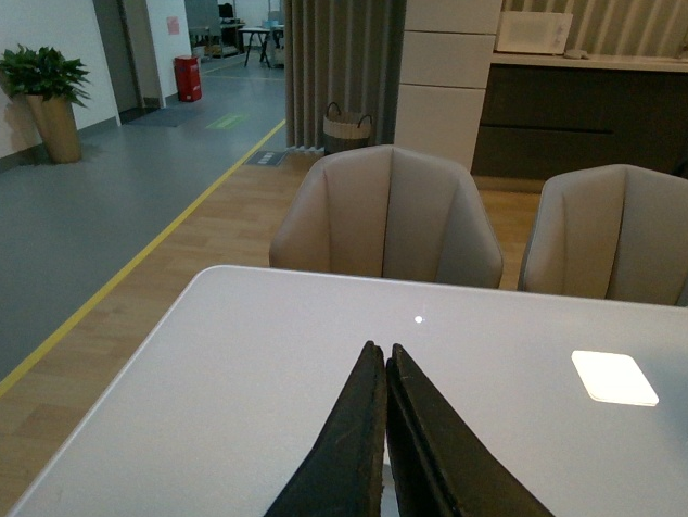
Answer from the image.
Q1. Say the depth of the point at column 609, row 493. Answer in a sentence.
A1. In camera coordinates, the point at column 609, row 493 has a depth of 43.1 centimetres.

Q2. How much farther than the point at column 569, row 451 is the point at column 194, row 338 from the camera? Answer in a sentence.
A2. The difference in camera distance, the point at column 194, row 338 minus the point at column 569, row 451, is 17.2 centimetres.

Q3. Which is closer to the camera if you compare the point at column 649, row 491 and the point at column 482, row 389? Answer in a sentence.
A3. From the camera's viewpoint, the closer of the point at column 649, row 491 and the point at column 482, row 389 is the point at column 649, row 491.

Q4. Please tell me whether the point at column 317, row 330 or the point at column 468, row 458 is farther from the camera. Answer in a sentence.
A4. When the point at column 317, row 330 and the point at column 468, row 458 are compared by camera distance, the farther is the point at column 317, row 330.

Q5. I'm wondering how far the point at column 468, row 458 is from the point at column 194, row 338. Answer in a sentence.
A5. The actual distance between the point at column 194, row 338 and the point at column 468, row 458 is close to 63.7 centimetres.

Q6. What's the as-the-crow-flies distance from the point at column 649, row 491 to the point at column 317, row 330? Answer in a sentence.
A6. distance from the point at column 649, row 491 to the point at column 317, row 330 is roughly 44.5 centimetres

